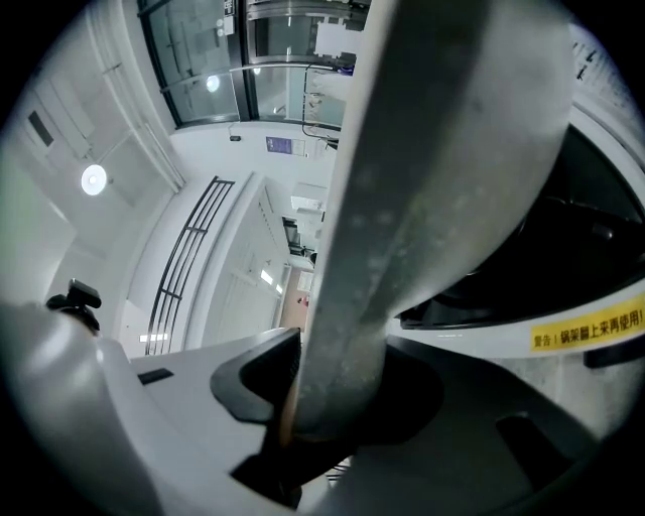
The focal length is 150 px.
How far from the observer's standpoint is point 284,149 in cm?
225.2

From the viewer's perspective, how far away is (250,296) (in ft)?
13.280

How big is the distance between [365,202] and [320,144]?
2.711m

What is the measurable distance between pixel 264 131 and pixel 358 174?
2.942 m

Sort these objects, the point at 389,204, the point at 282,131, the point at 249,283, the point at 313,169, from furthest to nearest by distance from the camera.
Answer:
1. the point at 249,283
2. the point at 313,169
3. the point at 282,131
4. the point at 389,204

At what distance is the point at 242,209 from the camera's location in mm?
2550

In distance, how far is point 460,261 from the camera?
0.226 ft

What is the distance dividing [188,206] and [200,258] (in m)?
1.614

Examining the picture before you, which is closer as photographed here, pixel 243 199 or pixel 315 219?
pixel 243 199

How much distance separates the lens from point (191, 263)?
223.2cm

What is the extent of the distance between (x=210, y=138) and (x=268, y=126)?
4.153 feet

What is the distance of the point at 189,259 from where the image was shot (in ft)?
7.392

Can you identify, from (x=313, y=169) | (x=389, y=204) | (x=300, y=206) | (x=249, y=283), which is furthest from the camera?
(x=249, y=283)

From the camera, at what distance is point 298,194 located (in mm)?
2939

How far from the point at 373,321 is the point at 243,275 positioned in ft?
11.997

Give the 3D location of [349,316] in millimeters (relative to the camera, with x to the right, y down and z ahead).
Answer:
(11, 28, 70)

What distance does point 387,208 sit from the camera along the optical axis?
6.7 centimetres

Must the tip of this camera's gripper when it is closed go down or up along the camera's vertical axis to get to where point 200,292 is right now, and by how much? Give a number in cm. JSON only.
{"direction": "down", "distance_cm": 49.1}

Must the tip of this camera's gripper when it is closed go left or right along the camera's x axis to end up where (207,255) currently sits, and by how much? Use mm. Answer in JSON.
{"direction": "left", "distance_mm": 1929}

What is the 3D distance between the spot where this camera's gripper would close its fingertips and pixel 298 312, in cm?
580.7

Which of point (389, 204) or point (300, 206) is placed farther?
point (300, 206)

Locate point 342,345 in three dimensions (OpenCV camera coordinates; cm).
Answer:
(0.8, 4.4, 7.0)

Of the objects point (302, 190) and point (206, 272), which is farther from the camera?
point (302, 190)

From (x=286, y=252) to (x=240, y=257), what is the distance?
2.599m

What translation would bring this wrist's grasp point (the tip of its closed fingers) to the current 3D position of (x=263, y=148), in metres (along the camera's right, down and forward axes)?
(-1.105, -2.004, 2.152)

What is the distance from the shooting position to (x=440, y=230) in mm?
68

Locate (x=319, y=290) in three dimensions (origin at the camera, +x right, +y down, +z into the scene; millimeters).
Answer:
(-3, 15, 71)
